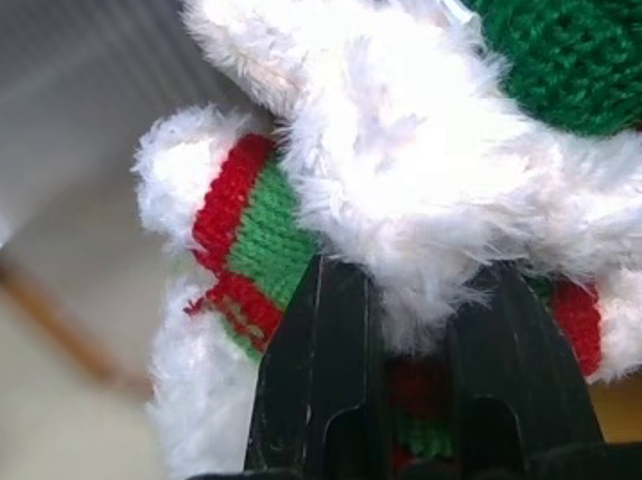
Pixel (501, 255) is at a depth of 95 millimetres.
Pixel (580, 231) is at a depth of 95 millimetres.
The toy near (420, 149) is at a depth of 91 millimetres.
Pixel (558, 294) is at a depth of 106 millimetres.
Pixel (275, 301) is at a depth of 108 millimetres.
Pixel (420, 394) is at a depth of 98 millimetres.
